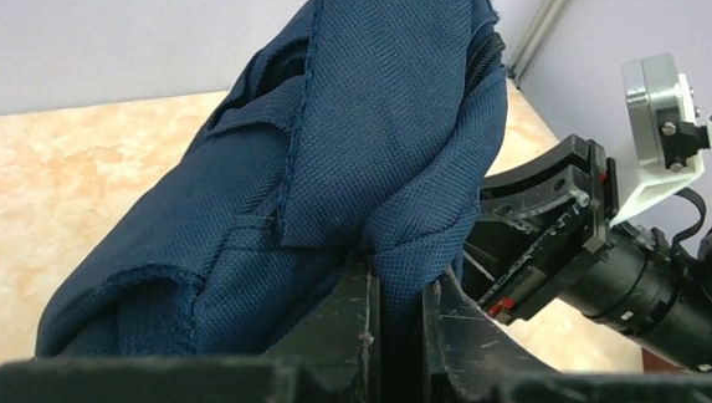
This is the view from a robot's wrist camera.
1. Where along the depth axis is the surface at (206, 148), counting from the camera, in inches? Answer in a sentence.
Seen from the camera, the surface at (206, 148) lies at a depth of 6.2 in.
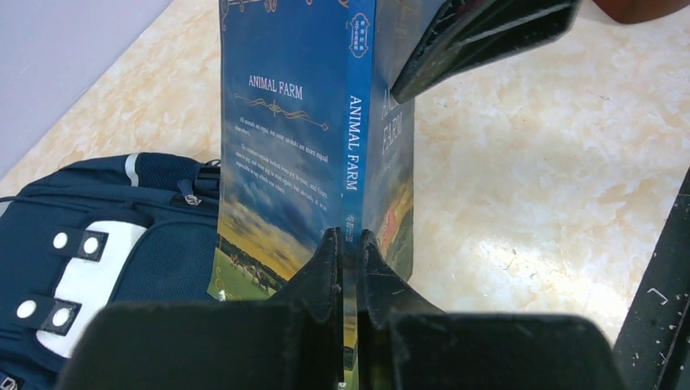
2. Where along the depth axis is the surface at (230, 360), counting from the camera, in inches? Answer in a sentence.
Seen from the camera, the surface at (230, 360) lies at a depth of 1.2 in.
